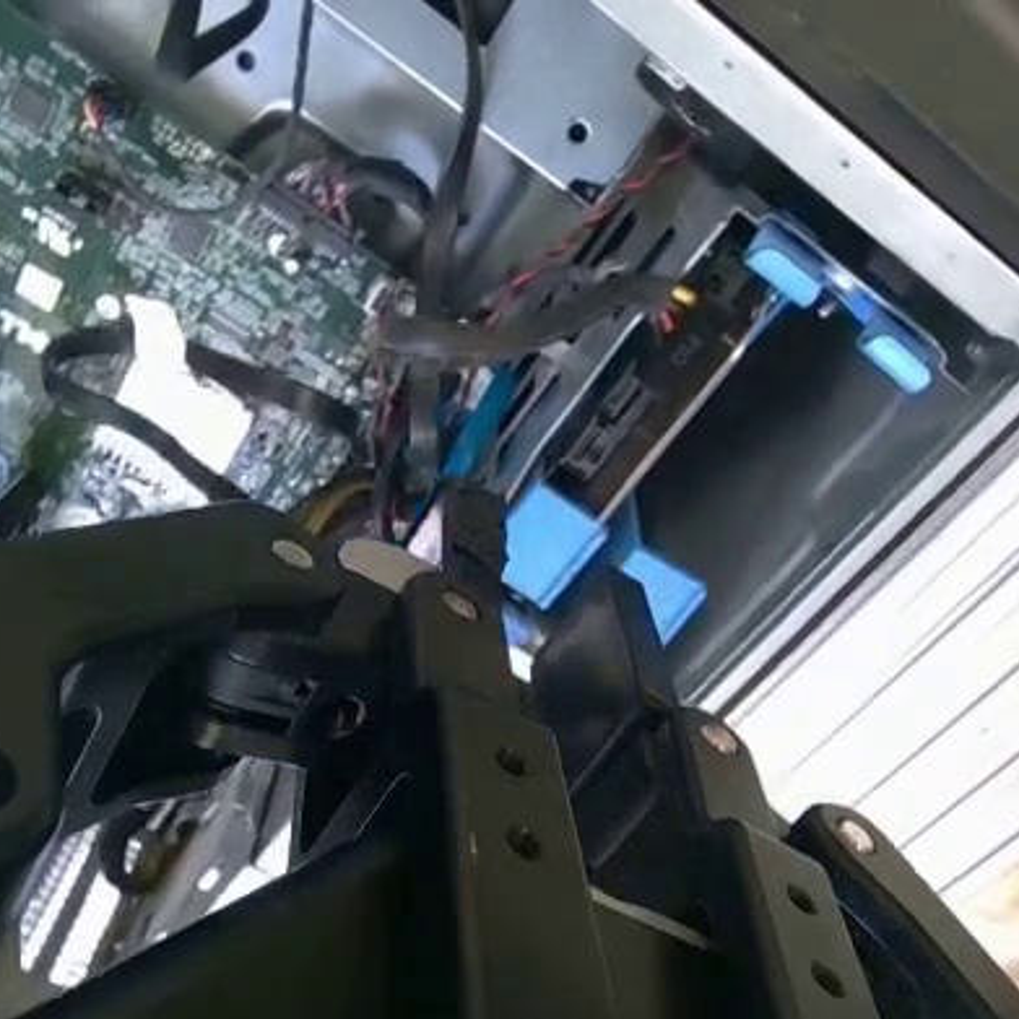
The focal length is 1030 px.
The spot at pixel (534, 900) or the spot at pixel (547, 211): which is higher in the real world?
The spot at pixel (534, 900)
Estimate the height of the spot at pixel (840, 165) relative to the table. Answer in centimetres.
16.1 centimetres
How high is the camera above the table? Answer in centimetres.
36.1 centimetres
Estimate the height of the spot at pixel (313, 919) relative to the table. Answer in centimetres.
31.0 centimetres
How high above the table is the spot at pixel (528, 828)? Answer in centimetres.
30.1 centimetres
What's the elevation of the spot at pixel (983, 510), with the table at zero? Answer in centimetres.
0.0 centimetres
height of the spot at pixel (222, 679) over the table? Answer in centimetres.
27.8 centimetres
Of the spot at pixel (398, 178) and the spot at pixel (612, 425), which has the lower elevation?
The spot at pixel (398, 178)
